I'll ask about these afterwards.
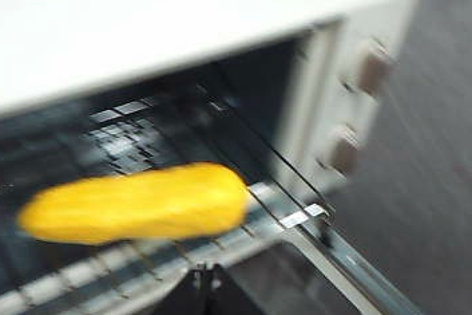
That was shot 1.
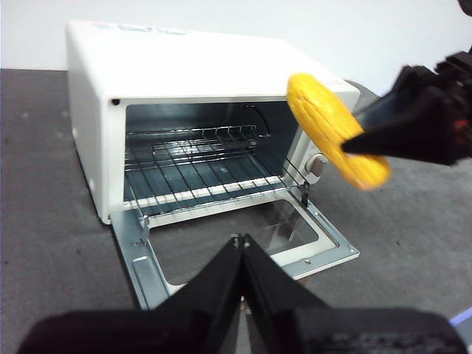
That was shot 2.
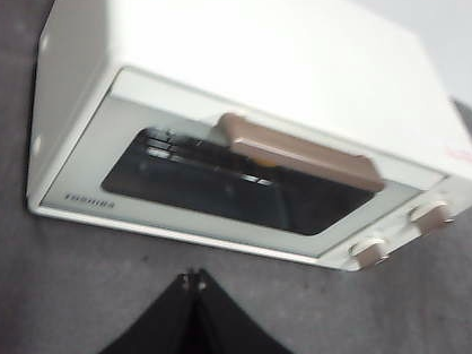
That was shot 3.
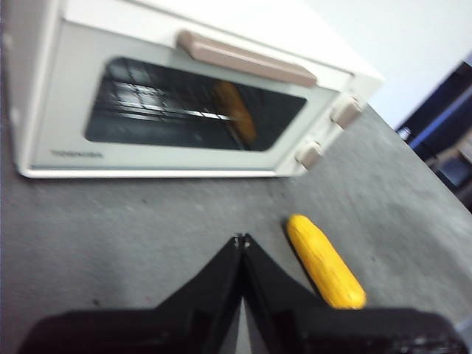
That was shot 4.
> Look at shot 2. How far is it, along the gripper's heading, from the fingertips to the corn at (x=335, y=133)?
Around 0.175 metres
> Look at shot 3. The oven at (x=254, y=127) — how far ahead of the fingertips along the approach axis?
Around 0.215 metres
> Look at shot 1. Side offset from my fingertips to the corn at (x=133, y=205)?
Left: 0.044 metres
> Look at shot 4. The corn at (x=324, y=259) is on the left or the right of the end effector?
Right
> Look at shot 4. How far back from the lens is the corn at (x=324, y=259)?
Around 0.377 metres
